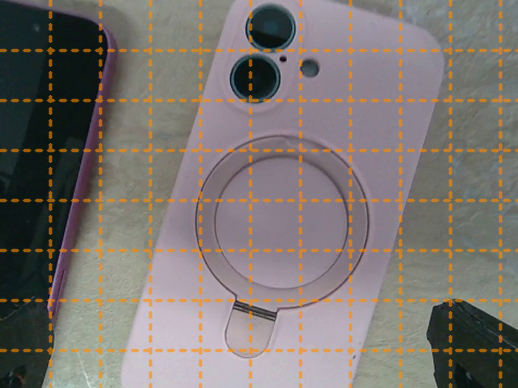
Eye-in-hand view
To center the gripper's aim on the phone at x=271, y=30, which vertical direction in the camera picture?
Up in the wrist-cam view.
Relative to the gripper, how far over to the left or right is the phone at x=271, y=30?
For the phone at x=271, y=30: 0.010 metres right.
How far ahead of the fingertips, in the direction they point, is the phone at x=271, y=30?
About 0.075 metres, forward only.
